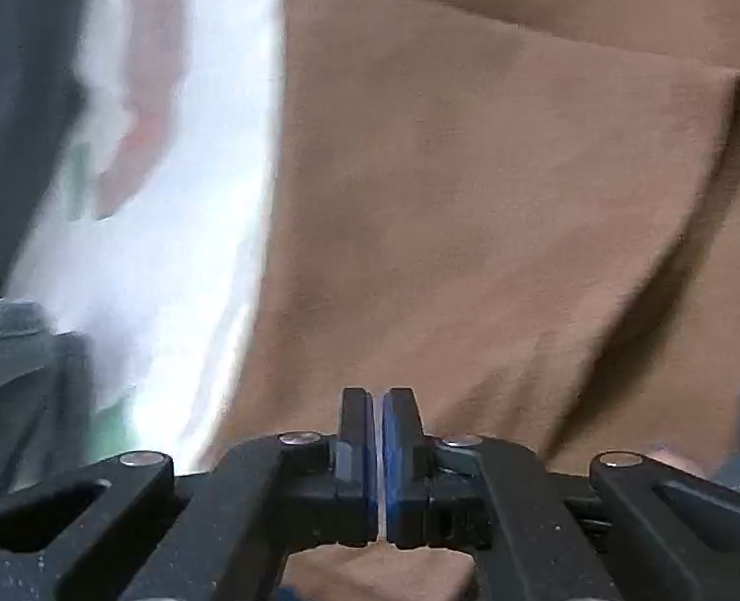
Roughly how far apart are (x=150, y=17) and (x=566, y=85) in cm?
25.4

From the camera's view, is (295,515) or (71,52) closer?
(295,515)

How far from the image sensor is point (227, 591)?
0.065 m

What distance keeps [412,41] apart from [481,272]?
0.294ft

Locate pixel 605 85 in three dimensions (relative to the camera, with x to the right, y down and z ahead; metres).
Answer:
(0.072, -0.065, 0.213)

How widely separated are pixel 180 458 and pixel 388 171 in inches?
5.69

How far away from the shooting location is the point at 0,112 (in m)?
0.425

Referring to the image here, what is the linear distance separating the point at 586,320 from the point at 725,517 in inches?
5.07

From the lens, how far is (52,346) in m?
0.343

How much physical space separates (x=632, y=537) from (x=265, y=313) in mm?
209

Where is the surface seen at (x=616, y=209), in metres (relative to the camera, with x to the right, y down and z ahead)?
(0.070, -0.025, 0.203)

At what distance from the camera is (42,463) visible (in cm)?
33.3

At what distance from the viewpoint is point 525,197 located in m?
0.223

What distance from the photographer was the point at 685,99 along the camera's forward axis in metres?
0.195

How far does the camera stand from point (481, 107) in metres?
0.237

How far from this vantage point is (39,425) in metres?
0.339

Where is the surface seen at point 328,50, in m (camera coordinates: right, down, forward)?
(-0.016, -0.093, 0.267)

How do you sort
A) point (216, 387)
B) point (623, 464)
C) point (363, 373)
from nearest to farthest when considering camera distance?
point (623, 464) → point (363, 373) → point (216, 387)

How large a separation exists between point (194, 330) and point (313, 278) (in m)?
0.076

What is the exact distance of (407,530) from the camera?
0.097m

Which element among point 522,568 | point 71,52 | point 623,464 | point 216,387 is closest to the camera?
point 522,568

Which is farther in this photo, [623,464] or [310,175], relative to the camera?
[310,175]
